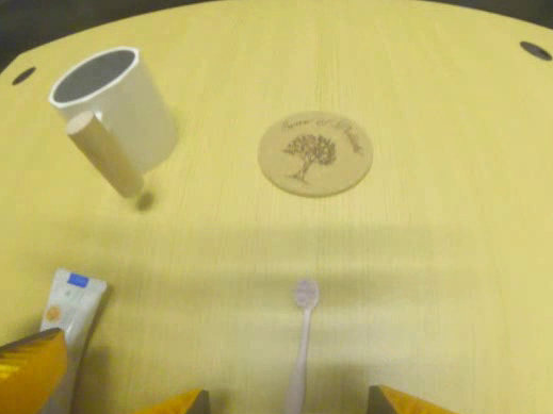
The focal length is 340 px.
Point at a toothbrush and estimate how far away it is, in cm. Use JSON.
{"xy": [305, 295], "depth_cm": 21.3}
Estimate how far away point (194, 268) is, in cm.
23.0
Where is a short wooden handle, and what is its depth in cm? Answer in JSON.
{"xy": [87, 132], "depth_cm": 16.3}
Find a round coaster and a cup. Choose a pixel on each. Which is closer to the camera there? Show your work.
Round coaster: pixel (314, 146), depth ≈ 26.9 cm
Cup: pixel (106, 87), depth ≈ 18.3 cm
Compare the depths: 18.3 < 26.9
Answer: cup
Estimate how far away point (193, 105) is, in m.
0.310
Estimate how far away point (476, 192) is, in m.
0.241
